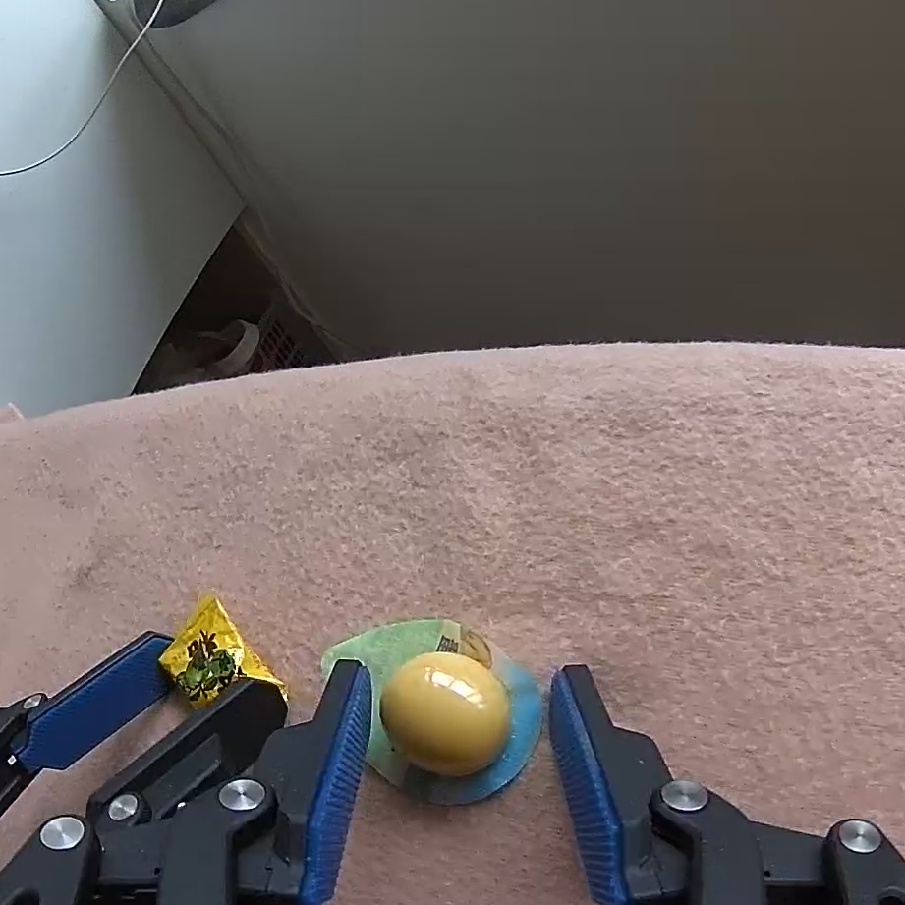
> width check, the yellow candy @ (445, 707) vs 13 millimeters: is it wider
yep
> Depth of the yellow candy @ (445, 707) from the viewer, in mm?
115 millimeters
